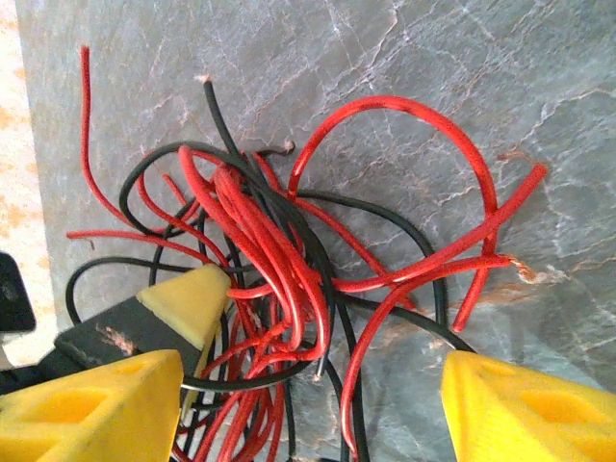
Which has the larger distance to the camera, pixel (177, 172) or pixel (261, 133)?
1: pixel (261, 133)
2: pixel (177, 172)
2
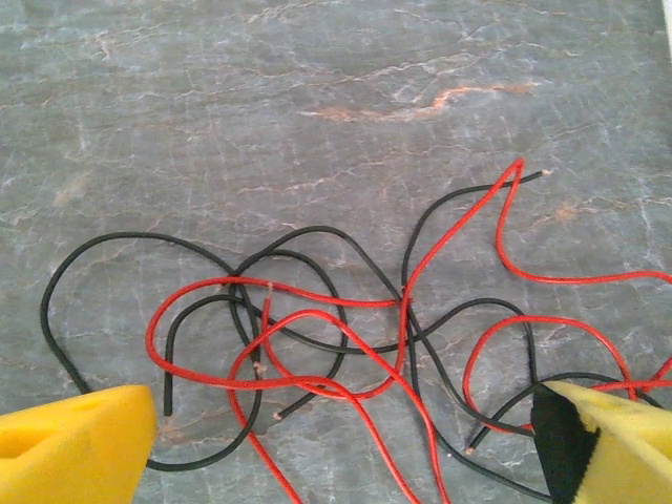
Which has the larger distance to the camera, pixel (322, 360) or pixel (260, 76)?
1: pixel (322, 360)
2: pixel (260, 76)
2
